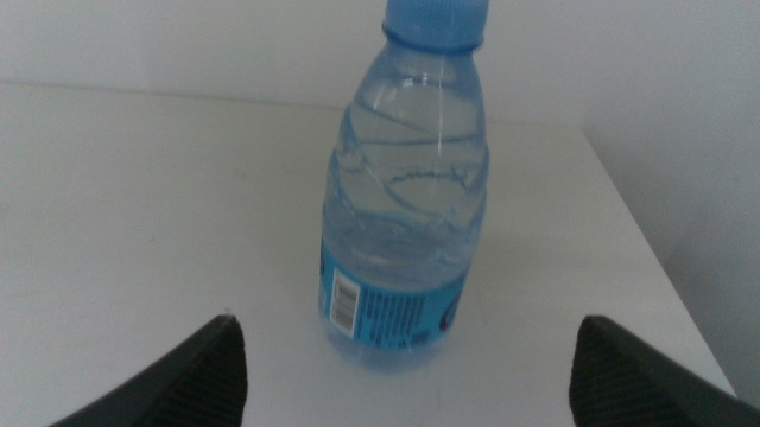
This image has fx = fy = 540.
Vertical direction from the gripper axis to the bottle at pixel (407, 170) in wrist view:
up
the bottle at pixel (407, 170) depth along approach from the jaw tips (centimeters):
7
